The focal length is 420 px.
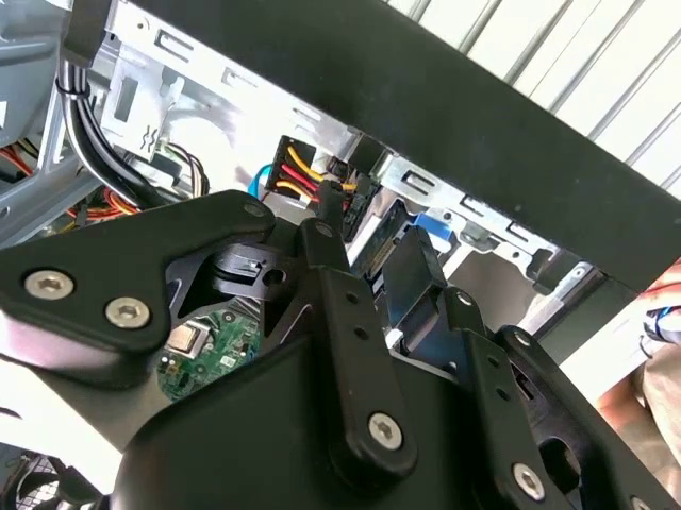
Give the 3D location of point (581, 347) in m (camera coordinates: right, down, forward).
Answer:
(0.106, 0.042, 0.183)

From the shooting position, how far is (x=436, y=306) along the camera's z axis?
0.389 feet

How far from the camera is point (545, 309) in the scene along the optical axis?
18.0 cm

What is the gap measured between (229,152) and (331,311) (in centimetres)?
26.3

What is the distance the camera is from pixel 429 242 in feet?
0.48

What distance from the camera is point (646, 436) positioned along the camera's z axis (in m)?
0.48

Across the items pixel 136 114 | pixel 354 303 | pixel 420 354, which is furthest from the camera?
pixel 136 114

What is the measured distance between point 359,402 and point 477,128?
10.4cm

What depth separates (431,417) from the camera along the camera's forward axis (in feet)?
0.26

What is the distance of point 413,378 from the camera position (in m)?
0.09

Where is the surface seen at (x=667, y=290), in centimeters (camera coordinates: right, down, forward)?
(27.7, 3.2, 35.1)

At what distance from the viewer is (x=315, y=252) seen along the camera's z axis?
0.11 m

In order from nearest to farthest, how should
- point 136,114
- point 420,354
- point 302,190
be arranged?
point 420,354 → point 302,190 → point 136,114

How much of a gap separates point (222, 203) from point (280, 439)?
6.2 cm

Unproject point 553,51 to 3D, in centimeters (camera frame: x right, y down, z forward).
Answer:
(14.6, -13.7, 28.4)

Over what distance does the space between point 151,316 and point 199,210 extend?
0.121ft

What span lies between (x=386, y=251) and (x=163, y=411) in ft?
0.44

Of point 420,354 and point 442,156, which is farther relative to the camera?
point 442,156

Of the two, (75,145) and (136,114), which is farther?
(136,114)

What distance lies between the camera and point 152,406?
0.219 feet

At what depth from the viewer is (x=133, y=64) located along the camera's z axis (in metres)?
0.23

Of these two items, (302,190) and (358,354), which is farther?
(302,190)

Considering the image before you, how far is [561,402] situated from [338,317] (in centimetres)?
5.9
